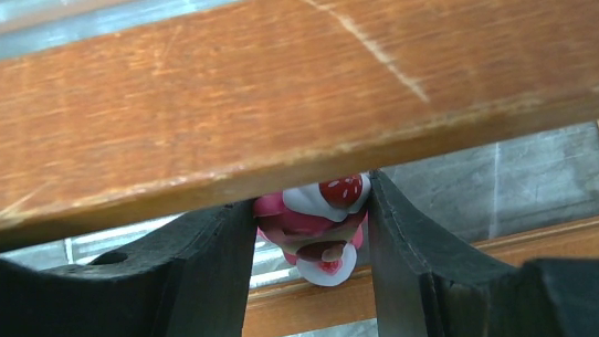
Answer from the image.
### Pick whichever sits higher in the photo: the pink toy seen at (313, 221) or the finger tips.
the finger tips

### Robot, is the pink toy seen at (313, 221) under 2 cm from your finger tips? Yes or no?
no

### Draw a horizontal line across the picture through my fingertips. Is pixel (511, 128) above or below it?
above

